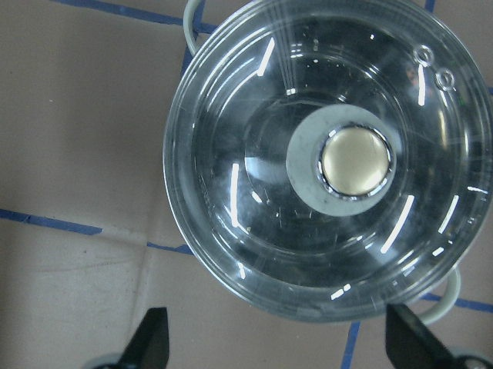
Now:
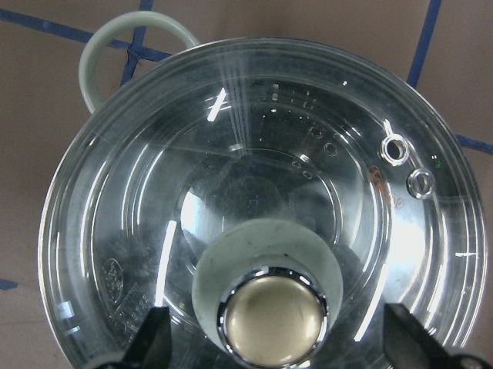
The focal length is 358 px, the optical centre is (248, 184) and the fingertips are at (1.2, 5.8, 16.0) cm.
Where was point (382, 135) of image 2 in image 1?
[411, 50]
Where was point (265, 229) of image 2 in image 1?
[335, 112]
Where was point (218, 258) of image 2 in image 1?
[305, 135]
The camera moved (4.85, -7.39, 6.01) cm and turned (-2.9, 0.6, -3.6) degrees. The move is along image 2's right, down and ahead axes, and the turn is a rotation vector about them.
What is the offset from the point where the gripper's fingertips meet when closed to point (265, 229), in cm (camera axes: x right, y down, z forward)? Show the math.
In image 1: (335, 112)
Lens distortion: small
Without the rotation = (335, 112) rotated by (2.9, -0.6, 3.6) degrees = (337, 99)
Disparity in y = 99 - 229 = -130 px
Pixels from centre = 99 - 184 = -85 px
Depth = (focal length × move down - pixels from centre × move ahead) / disparity = (358 × (-7.39) - (-85) × 6.01) / (-130) = (-2645.62 - (-510.85)) / (-130) = -2134.77 / (-130) = 16.4 cm
Right of the camera = (x - centre x) × depth / focal length = (265 - 248) × 16.4 / 358 = 0.8 cm
Down from the camera = (y - centre y) × depth / focal length = (229 - 184) × 16.4 / 358 = 2.1 cm
From the fingertips = (right, down, depth) - fingertips = (0.8, 2.1, 16.4) - (1.2, 5.8, 16.0) = (-0.4, -3.7, 0.4) cm
Would the fingertips close on that exact spot? no
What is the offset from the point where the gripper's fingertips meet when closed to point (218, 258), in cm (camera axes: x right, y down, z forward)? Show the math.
In image 1: (305, 135)
Lens distortion: small
Without the rotation = (305, 135) rotated by (2.9, -0.6, 3.6) degrees = (305, 120)
Disparity in y = 120 - 258 = -138 px
Pixels from centre = 120 - 184 = -64 px
Depth = (focal length × move down - pixels from centre × move ahead) / disparity = (358 × (-7.39) - (-64) × 6.01) / (-138) = (-2645.62 - (-384.64)) / (-138) = -2260.98 / (-138) = 16.4 cm
Right of the camera = (x - centre x) × depth / focal length = (218 - 248) × 16.4 / 358 = -1.4 cm
Down from the camera = (y - centre y) × depth / focal length = (258 - 184) × 16.4 / 358 = 3.4 cm
From the fingertips = (right, down, depth) - fingertips = (-1.4, 3.4, 16.4) - (1.2, 5.8, 16.0) = (-2.6, -2.4, 0.4) cm
Would the fingertips close on that exact spot? no
